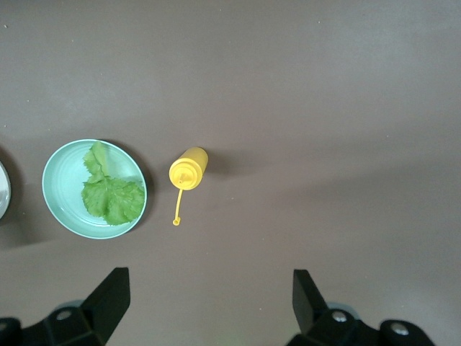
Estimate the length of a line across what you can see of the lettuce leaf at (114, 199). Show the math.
Actual span ≈ 14.1 cm
Endpoints: (84, 164), (132, 220)
Span in the image = √((132 - 84)² + (220 - 164)²) = 74 px
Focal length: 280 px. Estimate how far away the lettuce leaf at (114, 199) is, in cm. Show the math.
Distance = focal length × actual span / span in the image = 280 × 14.1 / 74 = 53.4 cm
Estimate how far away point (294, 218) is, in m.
0.569
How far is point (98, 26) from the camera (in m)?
0.486
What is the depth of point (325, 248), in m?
0.584
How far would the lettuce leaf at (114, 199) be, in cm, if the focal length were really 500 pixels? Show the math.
Distance = focal length × actual span / span in the image = 500 × 14.1 / 74 = 95.3 cm
